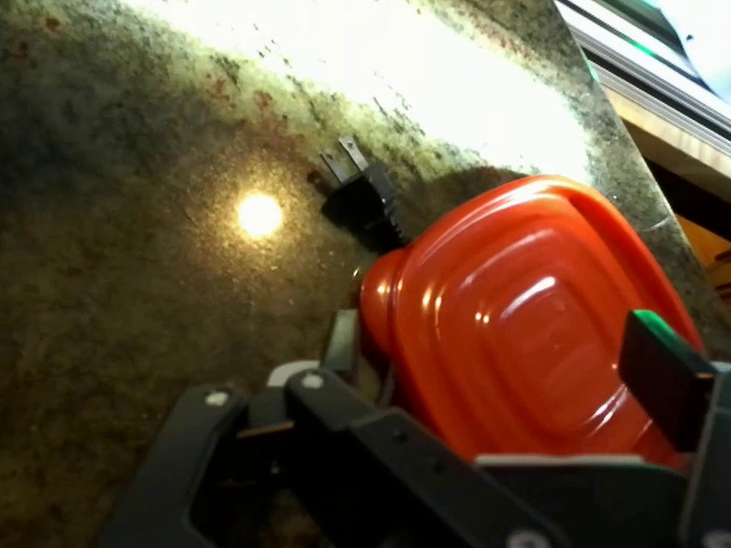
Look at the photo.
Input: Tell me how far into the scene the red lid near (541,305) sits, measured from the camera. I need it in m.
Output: 0.259
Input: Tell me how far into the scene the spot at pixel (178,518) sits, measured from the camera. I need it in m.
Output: 0.082
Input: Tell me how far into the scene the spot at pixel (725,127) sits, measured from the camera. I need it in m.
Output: 0.505
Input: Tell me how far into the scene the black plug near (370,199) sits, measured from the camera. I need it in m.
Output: 0.233
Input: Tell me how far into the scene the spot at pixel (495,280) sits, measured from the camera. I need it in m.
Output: 0.250
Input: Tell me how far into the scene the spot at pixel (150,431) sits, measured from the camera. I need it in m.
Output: 0.198
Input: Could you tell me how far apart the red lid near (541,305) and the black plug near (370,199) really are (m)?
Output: 0.096
